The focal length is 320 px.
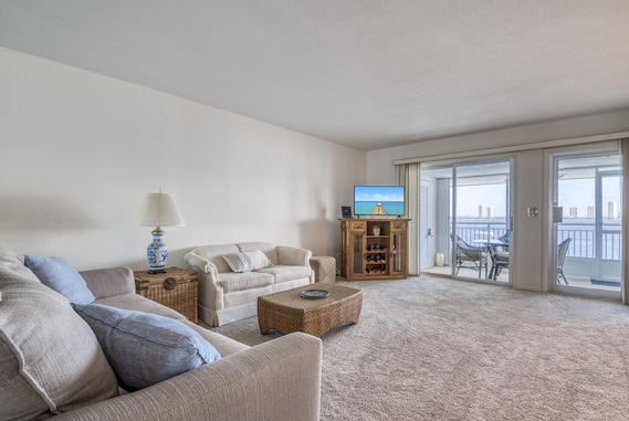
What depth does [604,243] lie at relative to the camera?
434cm

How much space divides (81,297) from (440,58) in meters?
3.21

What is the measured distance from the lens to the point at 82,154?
3.07 metres

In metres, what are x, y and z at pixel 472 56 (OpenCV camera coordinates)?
(1.33, -1.29, 2.71)

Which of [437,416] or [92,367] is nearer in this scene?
[92,367]

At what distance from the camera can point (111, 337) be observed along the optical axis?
3.14 feet

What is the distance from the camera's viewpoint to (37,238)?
2.82m

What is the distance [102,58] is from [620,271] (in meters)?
6.40

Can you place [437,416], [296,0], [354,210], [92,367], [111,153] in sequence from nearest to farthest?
[92,367]
[437,416]
[296,0]
[111,153]
[354,210]

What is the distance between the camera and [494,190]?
5.24 meters

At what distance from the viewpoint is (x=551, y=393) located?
192 cm

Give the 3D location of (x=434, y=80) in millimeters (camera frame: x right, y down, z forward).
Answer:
(1191, -1286, 3179)

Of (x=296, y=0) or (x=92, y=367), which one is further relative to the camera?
(x=296, y=0)

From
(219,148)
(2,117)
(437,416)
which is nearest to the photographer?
(437,416)

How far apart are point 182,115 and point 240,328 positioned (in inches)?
98.5

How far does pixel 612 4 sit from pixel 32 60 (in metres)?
4.39

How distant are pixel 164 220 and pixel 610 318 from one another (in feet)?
15.4

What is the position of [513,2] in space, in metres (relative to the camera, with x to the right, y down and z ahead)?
(1.25, -1.30, 2.03)

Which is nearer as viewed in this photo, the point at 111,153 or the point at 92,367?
the point at 92,367

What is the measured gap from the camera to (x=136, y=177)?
341cm

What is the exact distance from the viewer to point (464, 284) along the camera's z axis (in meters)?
5.01

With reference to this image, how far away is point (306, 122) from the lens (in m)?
4.64

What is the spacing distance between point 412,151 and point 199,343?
5614 millimetres
